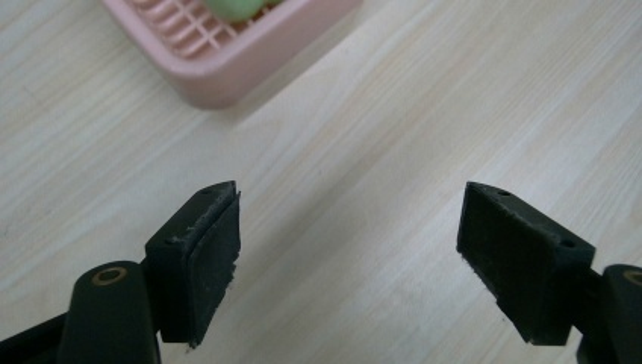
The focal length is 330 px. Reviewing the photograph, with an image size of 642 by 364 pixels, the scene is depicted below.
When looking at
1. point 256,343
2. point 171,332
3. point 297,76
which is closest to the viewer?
point 171,332

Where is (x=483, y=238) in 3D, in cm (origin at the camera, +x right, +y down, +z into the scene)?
(4.4, 1.5, 8.7)

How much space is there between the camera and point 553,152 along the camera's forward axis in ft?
0.572

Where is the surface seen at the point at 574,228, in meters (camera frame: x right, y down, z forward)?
(0.132, 0.024, 0.168)

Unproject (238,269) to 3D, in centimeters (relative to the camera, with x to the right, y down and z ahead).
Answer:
(-3.8, 4.1, 15.5)

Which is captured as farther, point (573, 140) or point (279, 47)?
point (573, 140)

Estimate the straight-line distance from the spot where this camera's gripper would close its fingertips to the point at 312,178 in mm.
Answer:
53

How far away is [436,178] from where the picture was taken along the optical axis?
6.59 inches

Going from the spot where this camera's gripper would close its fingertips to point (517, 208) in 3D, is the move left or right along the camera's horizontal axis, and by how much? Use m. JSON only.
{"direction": "right", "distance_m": 0.038}

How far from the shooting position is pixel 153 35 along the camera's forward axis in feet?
0.441

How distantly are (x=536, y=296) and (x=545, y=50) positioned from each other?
6.71 inches

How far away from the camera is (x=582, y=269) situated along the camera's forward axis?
0.215 ft

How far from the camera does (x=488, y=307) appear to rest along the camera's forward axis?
160 mm

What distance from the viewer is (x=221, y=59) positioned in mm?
135

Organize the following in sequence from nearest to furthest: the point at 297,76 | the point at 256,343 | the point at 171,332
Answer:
the point at 171,332, the point at 256,343, the point at 297,76

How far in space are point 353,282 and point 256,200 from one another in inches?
2.40

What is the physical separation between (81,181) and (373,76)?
15.4cm

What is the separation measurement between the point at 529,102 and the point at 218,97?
164mm

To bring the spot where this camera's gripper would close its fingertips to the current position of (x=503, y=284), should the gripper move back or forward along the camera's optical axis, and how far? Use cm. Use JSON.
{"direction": "back", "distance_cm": 3.3}

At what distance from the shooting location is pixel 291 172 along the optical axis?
163mm

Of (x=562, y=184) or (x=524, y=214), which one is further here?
(x=562, y=184)

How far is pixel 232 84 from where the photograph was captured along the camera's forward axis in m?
0.151

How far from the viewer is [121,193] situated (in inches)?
6.13

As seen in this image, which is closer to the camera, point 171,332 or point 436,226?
point 171,332

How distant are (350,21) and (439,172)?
0.307 feet

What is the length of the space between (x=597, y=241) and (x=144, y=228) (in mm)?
227

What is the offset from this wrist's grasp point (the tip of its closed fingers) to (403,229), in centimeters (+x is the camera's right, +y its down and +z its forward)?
(3.1, 1.7, 5.0)
